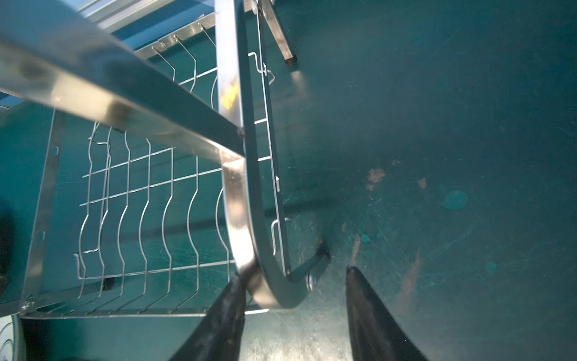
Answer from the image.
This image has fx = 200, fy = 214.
Could you estimate how much farther the spot at pixel <71, 327> is from the camera than the spot at pixel <291, 222>? Tell me briefly.
Estimated 7.1cm.
I'd like the distance from the camera to the spot at pixel <455, 308>. Tell me briefly.
About 16.8cm.
Tell me the distance from the viewpoint to the spot at pixel <389, 318>. Tell me briefly.
About 6.5cm.
Is it the spot at pixel <455, 182> or the spot at pixel <140, 183> that's farther from the camera? Tell me briefly.
That would be the spot at pixel <140, 183>.
Estimate, in the real 3D scene, the distance from the spot at pixel <291, 222> to the spot at pixel <140, 183>. Tell me briefly.
Just about 24.7cm.
Between the spot at pixel <71, 327> and the spot at pixel <455, 308>, what's the distance? Tell me briefly.
It comes to 48.6cm.
